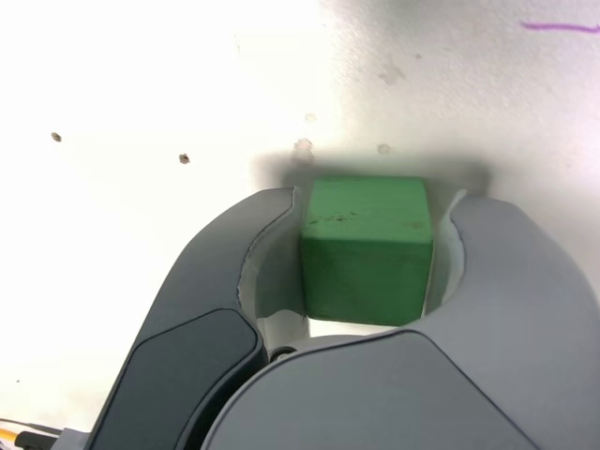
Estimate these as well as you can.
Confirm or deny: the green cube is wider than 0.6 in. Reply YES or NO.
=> YES.
